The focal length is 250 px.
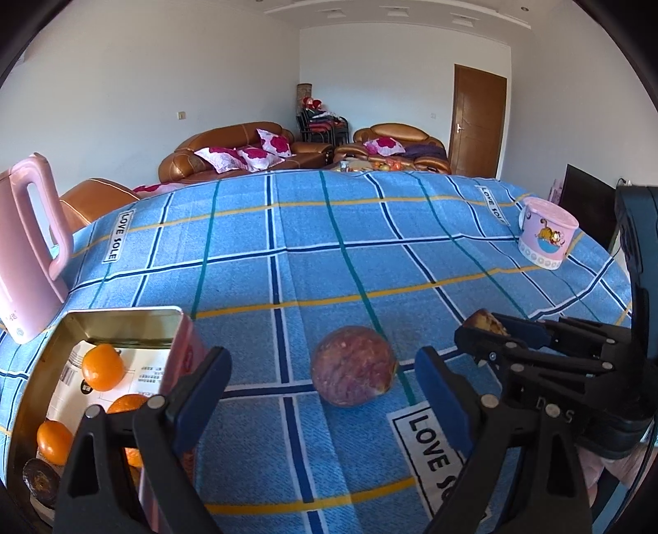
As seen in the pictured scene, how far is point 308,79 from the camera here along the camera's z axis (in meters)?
3.27

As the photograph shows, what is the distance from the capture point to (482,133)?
284.4 centimetres

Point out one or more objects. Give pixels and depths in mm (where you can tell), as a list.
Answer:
- tin (123, 314): 145 mm
- pink kettle (25, 255)

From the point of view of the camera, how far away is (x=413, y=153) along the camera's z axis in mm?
2832

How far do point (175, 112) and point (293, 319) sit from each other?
2.73m

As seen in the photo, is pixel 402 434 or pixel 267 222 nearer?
pixel 402 434

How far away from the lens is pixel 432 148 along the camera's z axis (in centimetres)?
282.8

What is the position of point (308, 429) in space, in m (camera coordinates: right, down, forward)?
(-0.008, 0.087, 0.130)

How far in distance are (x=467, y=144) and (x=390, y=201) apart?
4.06 m

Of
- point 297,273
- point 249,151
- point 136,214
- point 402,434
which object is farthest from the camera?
point 249,151

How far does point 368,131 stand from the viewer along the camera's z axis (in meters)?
3.19

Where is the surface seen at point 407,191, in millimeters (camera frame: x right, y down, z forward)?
(129, -134, 346)

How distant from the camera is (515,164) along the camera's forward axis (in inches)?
101.96

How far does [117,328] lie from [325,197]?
0.29 m

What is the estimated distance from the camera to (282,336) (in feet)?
0.61

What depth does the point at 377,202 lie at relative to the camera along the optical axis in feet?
1.09

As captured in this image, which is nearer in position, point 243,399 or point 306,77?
point 243,399

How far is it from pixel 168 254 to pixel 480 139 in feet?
14.34
